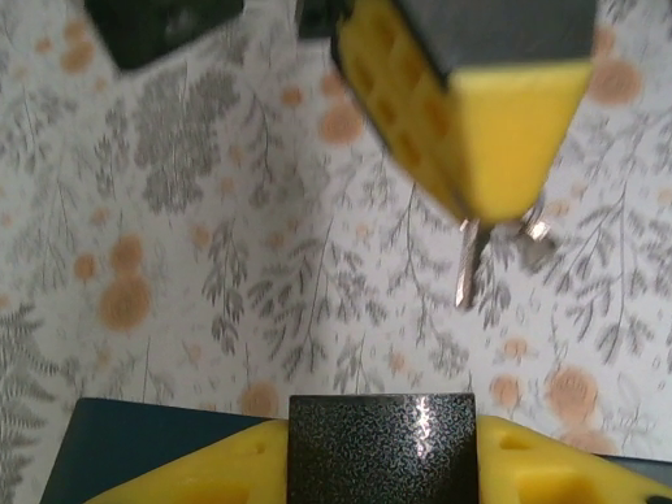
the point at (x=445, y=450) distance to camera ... 0.079 metres
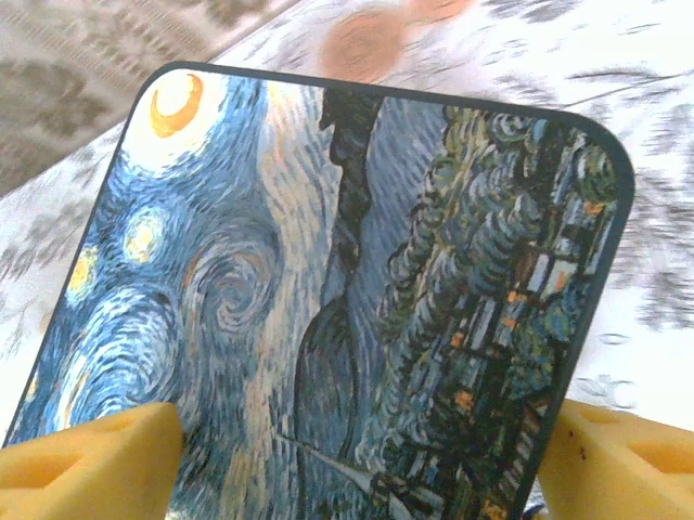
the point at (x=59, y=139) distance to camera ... 0.283 metres
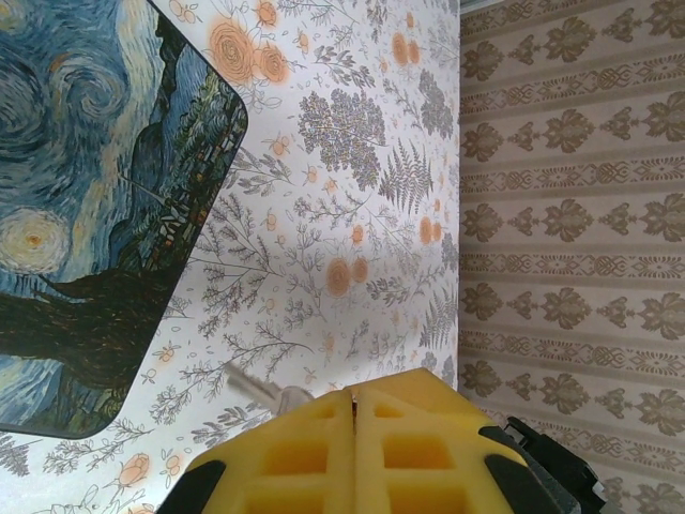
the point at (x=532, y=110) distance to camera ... 0.683 metres
